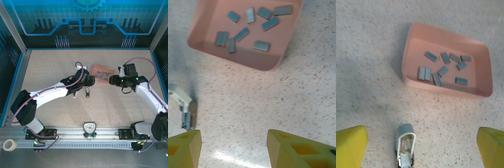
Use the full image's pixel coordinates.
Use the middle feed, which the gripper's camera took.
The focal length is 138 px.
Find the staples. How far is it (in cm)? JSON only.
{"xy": [241, 33], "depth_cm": 25.0}
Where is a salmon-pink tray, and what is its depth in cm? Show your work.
Location: (238, 59)
Edges: (196, 8), (290, 38)
Span in the image = √((290 - 196)² + (38 - 8)²) = 99 px
Real span ≈ 17.9 cm
Distance = focal length × real span / span in the image = 138 × 17.9 / 99 = 25.0 cm
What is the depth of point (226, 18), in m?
0.27
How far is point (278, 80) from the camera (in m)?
0.22
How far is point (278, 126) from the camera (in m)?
0.22
